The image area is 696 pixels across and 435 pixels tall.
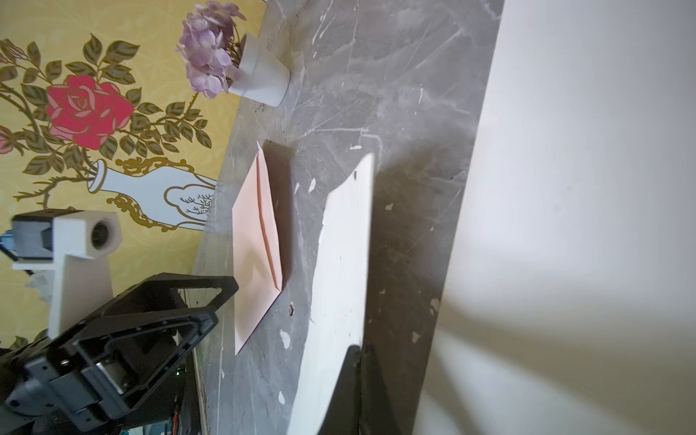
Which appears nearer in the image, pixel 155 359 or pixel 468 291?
pixel 468 291

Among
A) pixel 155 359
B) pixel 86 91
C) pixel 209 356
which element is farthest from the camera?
pixel 86 91

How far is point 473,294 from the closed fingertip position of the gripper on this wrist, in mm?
52

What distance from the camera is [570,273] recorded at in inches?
3.05

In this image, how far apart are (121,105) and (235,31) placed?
1.302 feet

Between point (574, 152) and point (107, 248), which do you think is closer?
point (574, 152)

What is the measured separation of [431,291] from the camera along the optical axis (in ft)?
0.366

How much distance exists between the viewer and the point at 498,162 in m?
0.101

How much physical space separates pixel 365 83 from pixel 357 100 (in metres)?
0.013

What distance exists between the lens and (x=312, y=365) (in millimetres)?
148

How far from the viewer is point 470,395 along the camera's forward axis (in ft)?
0.299

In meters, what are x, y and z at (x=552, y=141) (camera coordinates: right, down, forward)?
(0.071, -0.026, 0.088)

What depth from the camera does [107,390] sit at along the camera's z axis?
0.524 ft

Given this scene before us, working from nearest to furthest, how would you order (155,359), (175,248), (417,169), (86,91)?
(417,169) → (155,359) → (86,91) → (175,248)

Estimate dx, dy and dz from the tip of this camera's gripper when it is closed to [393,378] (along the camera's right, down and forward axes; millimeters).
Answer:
(17, 21, 22)

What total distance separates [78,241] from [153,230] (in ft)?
1.529

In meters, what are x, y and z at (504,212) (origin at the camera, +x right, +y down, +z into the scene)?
(0.058, -0.002, 0.095)

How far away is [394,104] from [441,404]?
0.151m

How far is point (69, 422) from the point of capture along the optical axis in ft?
0.556

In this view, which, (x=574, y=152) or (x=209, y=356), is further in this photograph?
(x=209, y=356)

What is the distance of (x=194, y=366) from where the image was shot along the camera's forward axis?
365mm

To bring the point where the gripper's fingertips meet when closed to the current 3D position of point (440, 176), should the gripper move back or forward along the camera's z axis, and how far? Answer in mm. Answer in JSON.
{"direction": "forward", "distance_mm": 26}

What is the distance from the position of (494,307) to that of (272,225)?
0.201 meters

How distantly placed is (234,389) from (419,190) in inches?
10.46

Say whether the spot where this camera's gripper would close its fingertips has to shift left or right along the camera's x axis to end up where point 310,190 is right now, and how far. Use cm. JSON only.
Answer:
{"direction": "left", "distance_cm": 4.1}

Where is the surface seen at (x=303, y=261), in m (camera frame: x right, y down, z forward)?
(-0.042, 0.033, 0.199)

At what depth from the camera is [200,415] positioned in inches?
11.99
